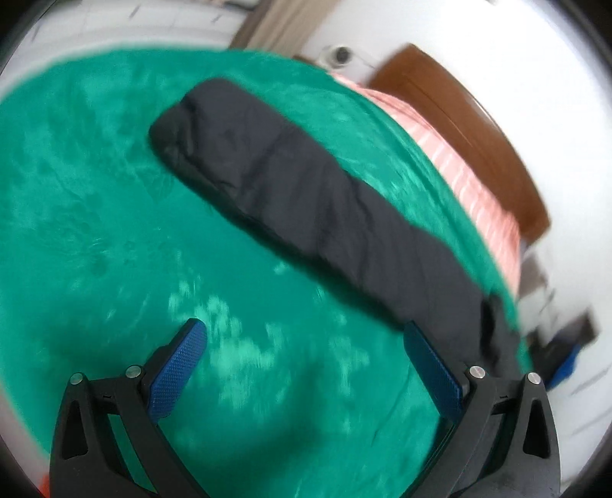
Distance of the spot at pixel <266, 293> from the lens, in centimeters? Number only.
13.2
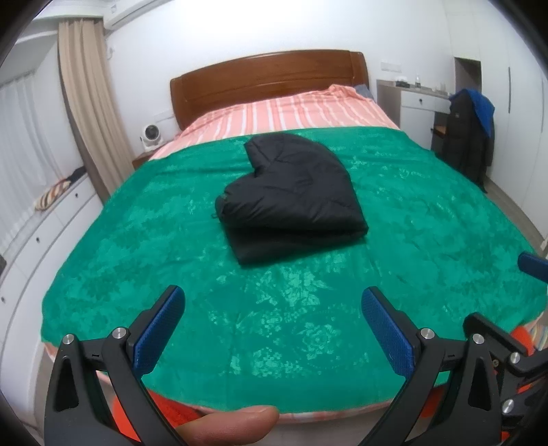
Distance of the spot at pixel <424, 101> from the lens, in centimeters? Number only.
127.9
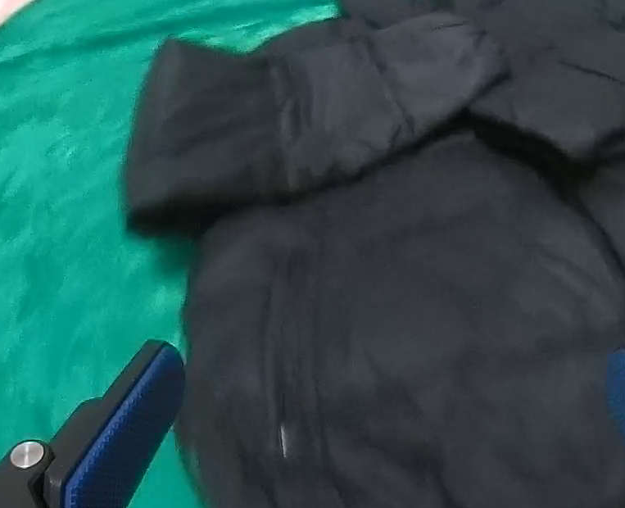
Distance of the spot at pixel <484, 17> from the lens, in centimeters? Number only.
44.9
